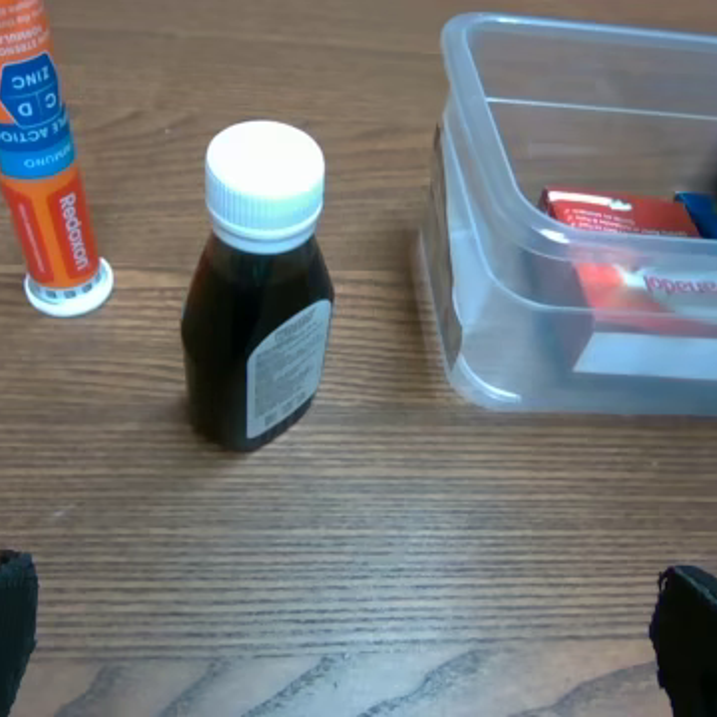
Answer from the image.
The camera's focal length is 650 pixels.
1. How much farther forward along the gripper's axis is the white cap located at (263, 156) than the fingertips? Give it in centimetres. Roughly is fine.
9 centimetres
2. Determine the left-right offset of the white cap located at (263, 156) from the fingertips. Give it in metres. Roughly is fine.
0.02 metres to the left
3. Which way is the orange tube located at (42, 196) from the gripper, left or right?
left
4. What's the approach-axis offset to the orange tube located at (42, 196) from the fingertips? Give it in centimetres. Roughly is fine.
15 centimetres
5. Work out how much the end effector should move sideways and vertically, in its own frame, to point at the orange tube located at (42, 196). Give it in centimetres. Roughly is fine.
10 centimetres to the left / 3 centimetres up
